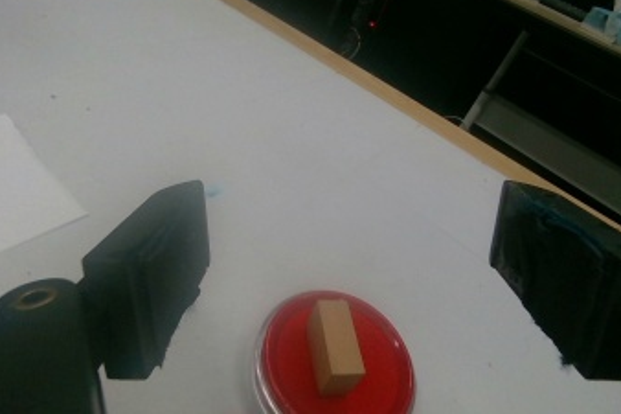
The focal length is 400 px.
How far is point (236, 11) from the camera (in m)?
0.54
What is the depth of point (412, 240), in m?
0.30
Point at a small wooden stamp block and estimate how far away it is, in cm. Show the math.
Pixel: (335, 346)
Opposite edges: (311, 352), (358, 340)
Size in pixels = √((358 - 311)² + (352 - 340)²) = 49 px
Real size ≈ 2.2 cm
Distance from the camera = focal length · real size / size in pixels = 400 · 2.2 / 49 = 18.0 cm
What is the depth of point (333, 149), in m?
0.35
